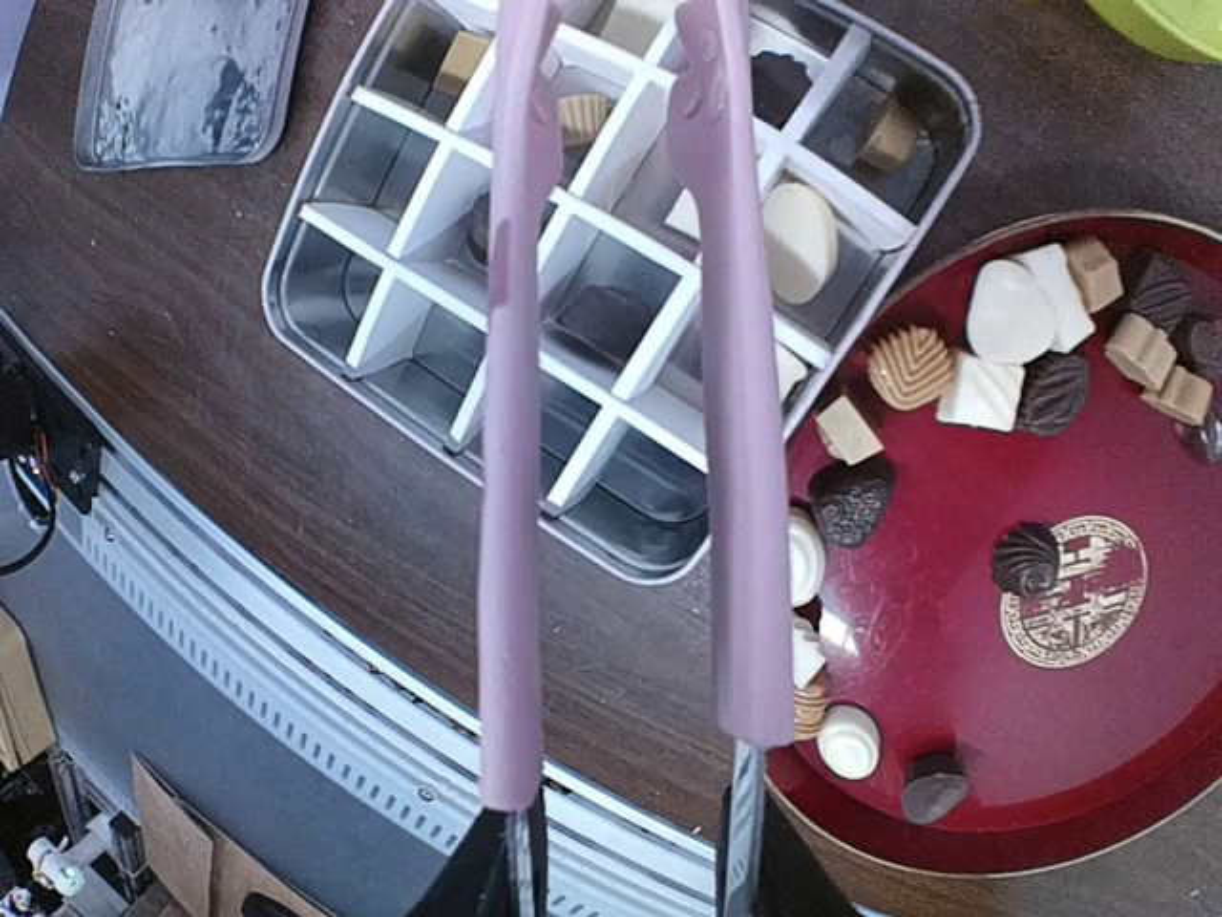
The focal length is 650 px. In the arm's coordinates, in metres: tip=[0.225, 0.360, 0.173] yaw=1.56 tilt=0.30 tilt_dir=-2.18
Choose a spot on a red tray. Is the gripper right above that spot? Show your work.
Red tray: pixel (1089, 736)
Where the gripper would land: (716, 546)
Offset right in the picture: about 0.182 m
Offset up in the picture: about -0.117 m
Picture right, in the arm's axes = (cos(yaw), sin(yaw)) = (cos(1.56), sin(1.56)) = (0.011, 1.000)
Picture up, in the arm's axes = (-sin(yaw), cos(yaw)) = (-1.000, 0.011)
Move = offset right * picture right + offset up * picture up = 0.182 * (0.011, 1.000) + (-0.117) * (-1.000, 0.011) = (0.119, 0.181) m
Target = tip + move = (0.225, 0.360) + (0.119, 0.181) = (0.344, 0.541) m
Distance to move = sqrt(0.119^2 + 0.181^2) = 0.217 m
Lined up (within 0.02 m)? 0.217 >= 0.02, so no
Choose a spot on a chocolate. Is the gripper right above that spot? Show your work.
Chocolate: pixel (1024, 558)
Where the gripper would land: (716, 546)
Offset right in the picture: about 0.114 m
Offset up in the picture: about -0.017 m
Picture right, in the arm's axes = (cos(yaw), sin(yaw)) = (cos(1.56), sin(1.56)) = (0.011, 1.000)
Picture up, in the arm's axes = (-sin(yaw), cos(yaw)) = (-1.000, 0.011)
Move = offset right * picture right + offset up * picture up = 0.114 * (0.011, 1.000) + (-0.017) * (-1.000, 0.011) = (0.018, 0.114) m
Target = tip + move = (0.225, 0.360) + (0.018, 0.114) = (0.243, 0.474) m
Distance to move = sqrt(0.018^2 + 0.114^2) = 0.115 m
Lined up (within 0.02 m)? 0.115 >= 0.02, so no
